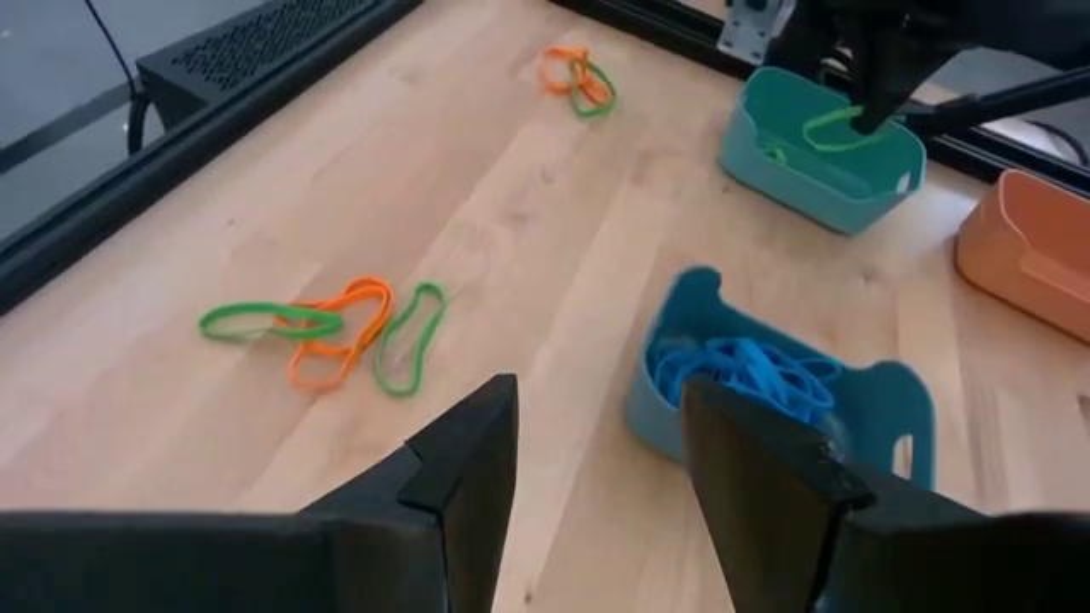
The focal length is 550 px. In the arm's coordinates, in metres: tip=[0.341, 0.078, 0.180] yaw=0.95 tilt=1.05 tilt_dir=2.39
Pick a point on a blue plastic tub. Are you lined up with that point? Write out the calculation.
Blue plastic tub: at (883, 409)
Spot straight below the gripper: (485, 606)
Error right in the picture ≈ 0.216 m
Error up in the picture ≈ 0.103 m
Picture right, in the arm's axes = (cos(yaw), sin(yaw)) = (cos(0.95), sin(0.95)) = (0.582, 0.813)
Picture up, in the arm's axes = (-sin(yaw), cos(yaw)) = (-0.813, 0.582)
Move = error right × picture right + error up × picture up = 0.216 × (0.582, 0.813) + 0.103 × (-0.813, 0.582) = (0.042, 0.236) m
Target = tip + move = (0.341, 0.078) + (0.042, 0.236) = (0.383, 0.314) m
Length of the move = √(0.042² + 0.236²) = 0.240 m
Lined up (within 0.02 m)? 0.240 ≥ 0.02, so no
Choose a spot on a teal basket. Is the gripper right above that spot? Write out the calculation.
Teal basket: at (842, 201)
Spot straight below the gripper: (485, 606)
Error right in the picture ≈ 0.253 m
Error up in the picture ≈ 0.287 m
Picture right, in the arm's axes = (cos(yaw), sin(yaw)) = (cos(0.95), sin(0.95)) = (0.582, 0.813)
Picture up, in the arm's axes = (-sin(yaw), cos(yaw)) = (-0.813, 0.582)
Move = error right × picture right + error up × picture up = 0.253 × (0.582, 0.813) + 0.287 × (-0.813, 0.582) = (-0.086, 0.373) m
Target = tip + move = (0.341, 0.078) + (-0.086, 0.373) = (0.255, 0.451) m
Length of the move = √((-0.086)² + 0.373²) = 0.383 m
Lined up (within 0.02 m)? 0.383 ≥ 0.02, so no
